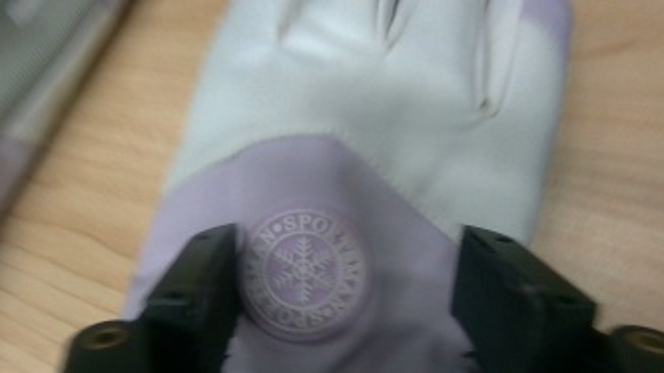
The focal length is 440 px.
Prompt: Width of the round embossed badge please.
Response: About 1.1 inches

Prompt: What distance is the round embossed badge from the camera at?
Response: About 3.8 inches

